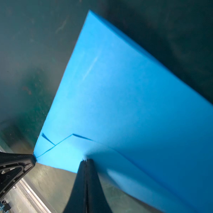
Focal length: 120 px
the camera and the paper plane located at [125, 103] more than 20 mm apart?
Yes
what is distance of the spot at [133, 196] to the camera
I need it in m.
0.087 m
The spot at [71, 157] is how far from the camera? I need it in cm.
10.4 cm
